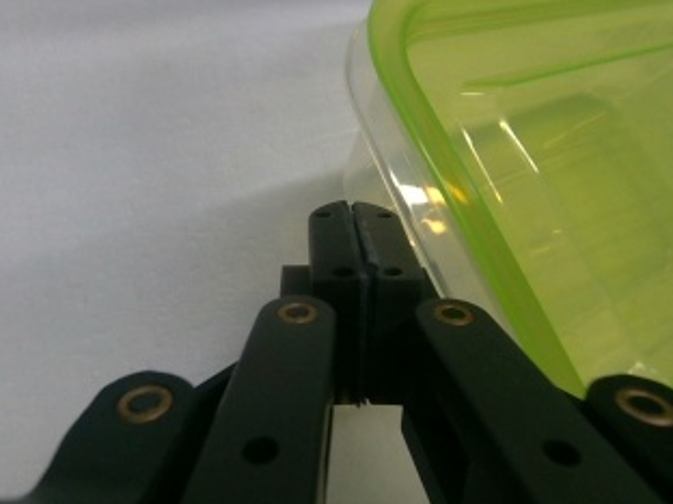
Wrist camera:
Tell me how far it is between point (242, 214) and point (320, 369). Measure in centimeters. 7.3 centimetres
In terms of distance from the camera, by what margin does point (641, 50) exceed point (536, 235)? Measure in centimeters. 4.8 centimetres
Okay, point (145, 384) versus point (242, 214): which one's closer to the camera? point (145, 384)
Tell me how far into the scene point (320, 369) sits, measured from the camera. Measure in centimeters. 6.3 centimetres
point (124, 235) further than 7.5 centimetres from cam yes
